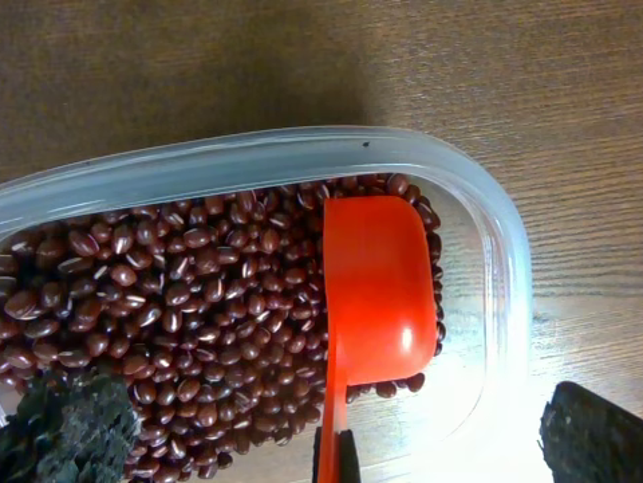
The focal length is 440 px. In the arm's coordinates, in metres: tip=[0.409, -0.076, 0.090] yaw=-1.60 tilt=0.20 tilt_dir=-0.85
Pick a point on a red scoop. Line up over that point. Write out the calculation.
Red scoop: at (375, 290)
Where the gripper would land: (321, 302)
Gap right in the image ≈ 0.014 m
Gap up in the image ≈ 0.011 m
Image right, in the arm's axes = (cos(yaw), sin(yaw)) = (cos(-1.60), sin(-1.60)) = (-0.029, -1.000)
Image up, in the arm's axes = (-sin(yaw), cos(yaw)) = (1.000, -0.029)
Move = gap right × image right + gap up × image up = 0.014 × (-0.029, -1.000) + 0.011 × (1.000, -0.029) = (0.011, -0.014) m
Target = tip + move = (0.409, -0.076) + (0.011, -0.014) = (0.420, -0.090) m
Distance to move = √(0.011² + (-0.014)²) = 0.018 m
Lined up already (within 0.02 m)? 0.018 < 0.02, so yes
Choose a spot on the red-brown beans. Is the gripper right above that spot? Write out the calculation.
Red-brown beans: at (160, 309)
Where the gripper would land: (321, 302)
Gap right in the image ≈ -0.049 m
Gap up in the image ≈ 0.004 m
Image right, in the arm's axes = (cos(yaw), sin(yaw)) = (cos(-1.60), sin(-1.60)) = (-0.029, -1.000)
Image up, in the arm's axes = (-sin(yaw), cos(yaw)) = (1.000, -0.029)
Move = gap right × image right + gap up × image up = -0.049 × (-0.029, -1.000) + 0.004 × (1.000, -0.029) = (0.005, 0.049) m
Target = tip + move = (0.409, -0.076) + (0.005, 0.049) = (0.414, -0.027) m
Distance to move = √(0.005² + 0.049²) = 0.049 m
Lined up (within 0.02 m)? 0.049 ≥ 0.02, so no
